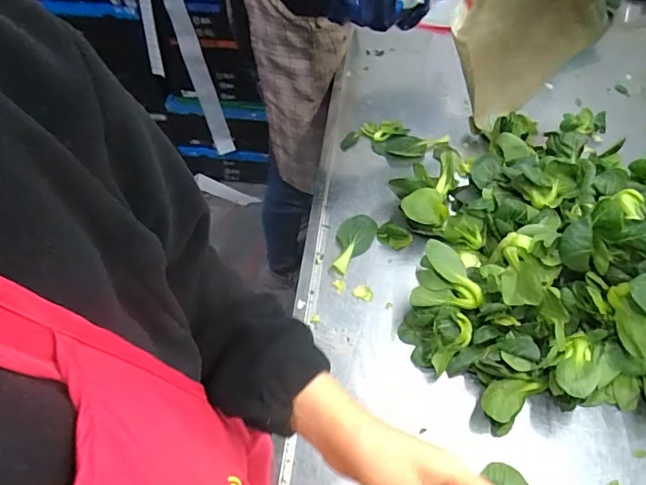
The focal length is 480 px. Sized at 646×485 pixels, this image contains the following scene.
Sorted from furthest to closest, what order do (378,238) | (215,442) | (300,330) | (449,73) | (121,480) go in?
(449,73), (378,238), (300,330), (215,442), (121,480)

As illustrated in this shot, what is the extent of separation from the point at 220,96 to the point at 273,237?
559 millimetres

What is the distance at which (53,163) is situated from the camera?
0.21m

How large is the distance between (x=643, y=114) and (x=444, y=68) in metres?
0.45

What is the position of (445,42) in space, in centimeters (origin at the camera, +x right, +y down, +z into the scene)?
(26.6, -43.2, 101.2)

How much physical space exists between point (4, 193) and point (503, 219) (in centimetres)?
63.1

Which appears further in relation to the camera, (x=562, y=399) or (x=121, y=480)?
(x=562, y=399)

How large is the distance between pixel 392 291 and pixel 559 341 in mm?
228

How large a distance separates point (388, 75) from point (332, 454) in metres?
0.99

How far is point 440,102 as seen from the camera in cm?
125.2

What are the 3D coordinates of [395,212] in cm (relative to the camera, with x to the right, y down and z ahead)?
(12.1, -5.0, 77.3)

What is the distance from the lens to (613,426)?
560 millimetres

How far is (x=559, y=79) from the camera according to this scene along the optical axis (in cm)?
105.5

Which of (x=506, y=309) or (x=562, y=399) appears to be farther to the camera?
(x=506, y=309)

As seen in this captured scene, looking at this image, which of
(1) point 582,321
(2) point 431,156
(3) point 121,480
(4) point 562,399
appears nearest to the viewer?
(3) point 121,480

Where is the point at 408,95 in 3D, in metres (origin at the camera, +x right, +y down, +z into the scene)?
(0.225, -0.385, 1.233)

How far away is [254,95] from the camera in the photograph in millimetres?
1565

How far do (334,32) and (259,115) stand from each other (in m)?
0.78

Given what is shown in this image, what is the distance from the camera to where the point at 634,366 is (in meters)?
0.55

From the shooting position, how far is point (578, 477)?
536 millimetres

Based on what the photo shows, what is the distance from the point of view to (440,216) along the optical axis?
0.74 m

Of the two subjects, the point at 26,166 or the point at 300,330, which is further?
the point at 300,330

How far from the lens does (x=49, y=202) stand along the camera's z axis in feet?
0.67
